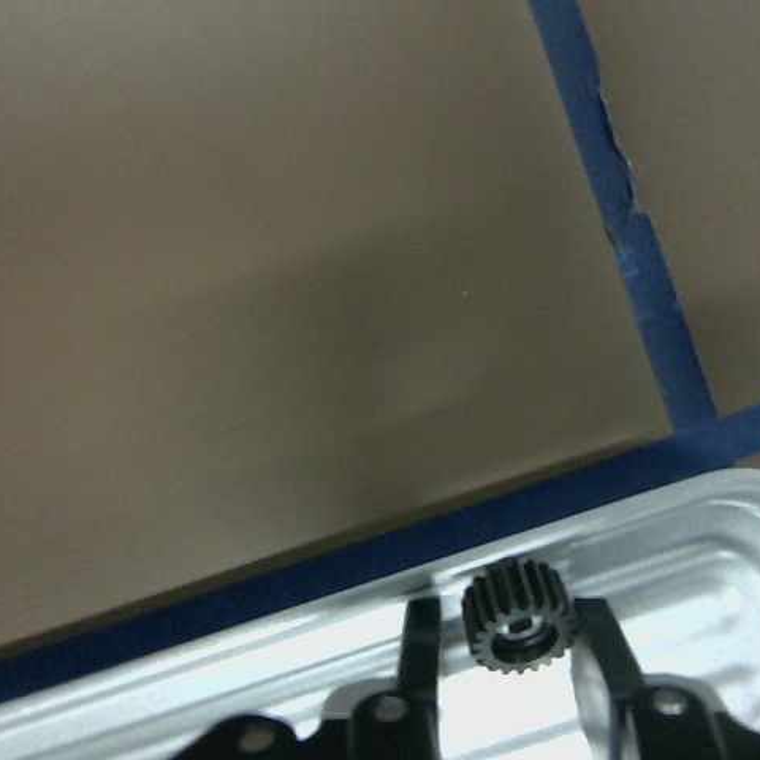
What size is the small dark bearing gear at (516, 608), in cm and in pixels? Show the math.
Physical size ≈ 2.2 cm
Opposite edges: (504, 559), (531, 666)
Apparent size = √((531 − 504)² + (666 − 559)²) = 110 px
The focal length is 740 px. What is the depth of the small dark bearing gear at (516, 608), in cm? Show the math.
Depth = focal length × physical size ÷ apparent size = 740 × 2.2 ÷ 110 = 14.8 cm
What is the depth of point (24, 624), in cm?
16.7
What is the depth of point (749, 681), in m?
0.160
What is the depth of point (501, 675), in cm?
16.1
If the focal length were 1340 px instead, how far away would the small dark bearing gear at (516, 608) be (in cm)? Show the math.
Depth = focal length × physical size ÷ apparent size = 1340 × 2.2 ÷ 110 = 26.8 cm
